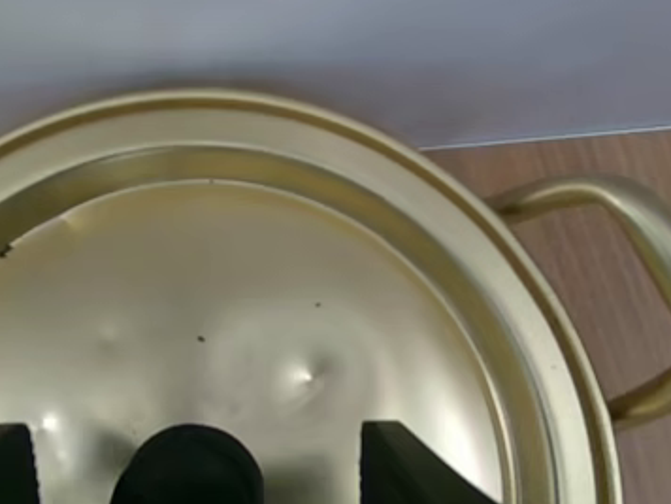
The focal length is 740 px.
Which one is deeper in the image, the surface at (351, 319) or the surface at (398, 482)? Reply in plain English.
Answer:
The surface at (351, 319), by depth.
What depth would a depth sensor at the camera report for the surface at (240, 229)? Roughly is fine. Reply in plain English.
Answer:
Somewhere near 16 centimetres.
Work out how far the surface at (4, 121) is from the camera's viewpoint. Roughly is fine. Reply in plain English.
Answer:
I'd say 18 centimetres.
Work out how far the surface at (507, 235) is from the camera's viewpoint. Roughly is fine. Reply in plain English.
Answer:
Estimated at 16 centimetres.
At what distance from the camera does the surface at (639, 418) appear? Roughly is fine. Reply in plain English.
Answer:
It's roughly 16 centimetres from the lens.
